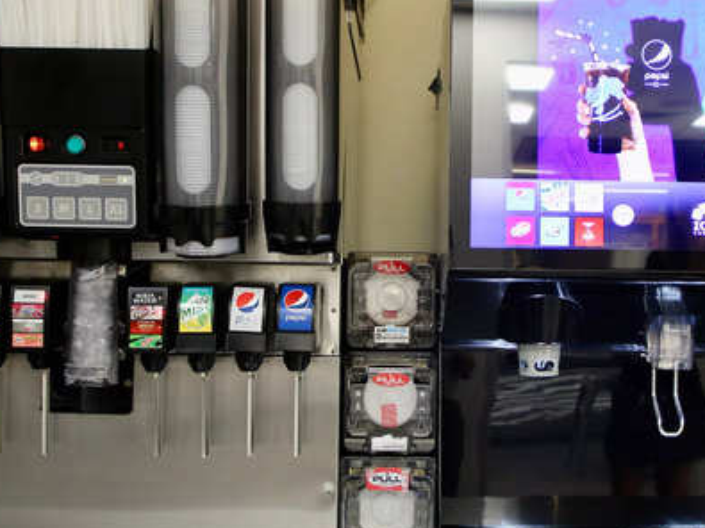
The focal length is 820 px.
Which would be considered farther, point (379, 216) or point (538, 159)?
point (379, 216)

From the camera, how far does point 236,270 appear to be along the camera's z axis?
1480 mm

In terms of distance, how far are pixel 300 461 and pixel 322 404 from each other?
109mm

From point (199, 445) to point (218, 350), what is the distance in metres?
0.19

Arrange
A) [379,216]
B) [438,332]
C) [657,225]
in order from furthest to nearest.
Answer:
[379,216], [438,332], [657,225]

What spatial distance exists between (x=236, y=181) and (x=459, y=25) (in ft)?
1.43

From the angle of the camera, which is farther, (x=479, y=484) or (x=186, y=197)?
(x=479, y=484)

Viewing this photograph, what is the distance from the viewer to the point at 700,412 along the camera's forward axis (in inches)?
60.6

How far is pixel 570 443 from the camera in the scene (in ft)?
5.08

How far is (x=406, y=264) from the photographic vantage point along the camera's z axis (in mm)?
1493

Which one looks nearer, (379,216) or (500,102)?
(500,102)

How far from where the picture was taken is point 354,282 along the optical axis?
1.50 m

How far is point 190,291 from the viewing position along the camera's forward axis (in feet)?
4.61

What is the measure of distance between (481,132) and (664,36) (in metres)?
0.34

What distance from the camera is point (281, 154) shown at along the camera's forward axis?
1314mm

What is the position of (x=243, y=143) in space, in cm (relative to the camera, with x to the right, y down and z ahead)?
(-18, -20, 137)

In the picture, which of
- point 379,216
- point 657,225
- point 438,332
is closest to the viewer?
point 657,225

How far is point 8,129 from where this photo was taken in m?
1.34

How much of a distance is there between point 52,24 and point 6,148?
0.22 m

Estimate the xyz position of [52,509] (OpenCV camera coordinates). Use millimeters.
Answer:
(-527, 433, 1482)

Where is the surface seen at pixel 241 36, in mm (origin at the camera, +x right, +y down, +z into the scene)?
(-182, -378, 1361)

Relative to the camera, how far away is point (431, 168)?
1918mm

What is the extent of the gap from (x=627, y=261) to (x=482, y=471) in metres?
0.53
